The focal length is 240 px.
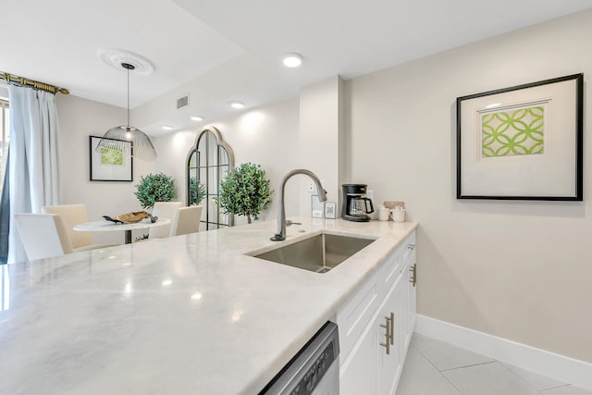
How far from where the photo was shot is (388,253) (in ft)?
3.49

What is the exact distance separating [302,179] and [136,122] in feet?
11.3

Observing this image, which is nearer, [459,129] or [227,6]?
[227,6]

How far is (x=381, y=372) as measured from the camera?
1.03 meters

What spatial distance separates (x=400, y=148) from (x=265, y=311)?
1.91 m

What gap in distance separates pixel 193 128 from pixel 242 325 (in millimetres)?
4033

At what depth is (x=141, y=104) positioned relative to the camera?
4.00 m

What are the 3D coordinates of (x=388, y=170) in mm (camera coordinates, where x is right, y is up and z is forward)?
(814, 237, 2117)

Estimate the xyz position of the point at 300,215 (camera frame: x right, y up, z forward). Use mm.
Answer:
(43, -181, 2471)

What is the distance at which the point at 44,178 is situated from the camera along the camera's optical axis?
328 cm

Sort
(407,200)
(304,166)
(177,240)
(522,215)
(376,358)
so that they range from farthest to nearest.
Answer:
(304,166) → (407,200) → (522,215) → (177,240) → (376,358)

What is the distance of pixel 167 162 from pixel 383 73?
152 inches

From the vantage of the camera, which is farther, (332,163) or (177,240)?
(332,163)

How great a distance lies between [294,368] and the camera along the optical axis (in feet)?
1.55

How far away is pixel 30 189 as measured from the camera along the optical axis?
3182 millimetres

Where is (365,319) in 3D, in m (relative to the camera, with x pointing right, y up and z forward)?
(0.25, -0.44, 0.86)

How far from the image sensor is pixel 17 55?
251 centimetres

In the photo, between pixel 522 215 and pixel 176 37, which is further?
pixel 176 37

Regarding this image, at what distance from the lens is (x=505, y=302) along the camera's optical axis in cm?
166

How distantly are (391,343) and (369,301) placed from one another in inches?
17.5

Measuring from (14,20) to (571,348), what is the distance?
475 centimetres

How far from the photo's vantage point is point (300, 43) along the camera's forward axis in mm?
1774

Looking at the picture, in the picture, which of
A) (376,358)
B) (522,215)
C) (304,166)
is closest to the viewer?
(376,358)
